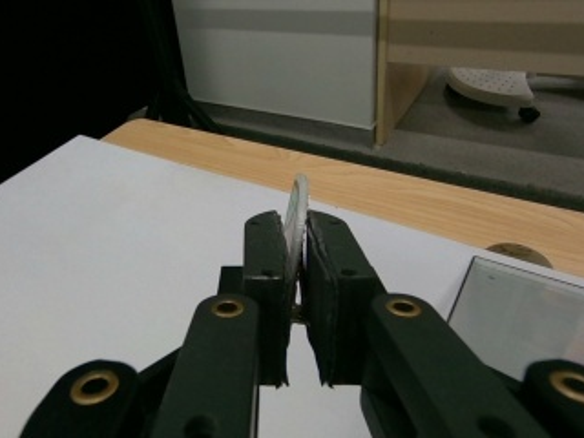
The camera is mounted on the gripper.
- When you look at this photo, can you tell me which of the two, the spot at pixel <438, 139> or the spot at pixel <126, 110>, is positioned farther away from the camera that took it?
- the spot at pixel <438, 139>
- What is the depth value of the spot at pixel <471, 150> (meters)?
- 1.48 metres
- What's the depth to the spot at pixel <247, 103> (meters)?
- 1.67 metres
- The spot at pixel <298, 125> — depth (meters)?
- 1.62 metres
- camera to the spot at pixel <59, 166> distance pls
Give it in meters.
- 0.48 metres
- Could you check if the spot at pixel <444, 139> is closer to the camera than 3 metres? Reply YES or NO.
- YES
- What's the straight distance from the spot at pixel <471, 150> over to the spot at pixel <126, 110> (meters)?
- 1.22 metres
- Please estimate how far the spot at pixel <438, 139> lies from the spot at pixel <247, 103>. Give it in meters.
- 0.78 metres
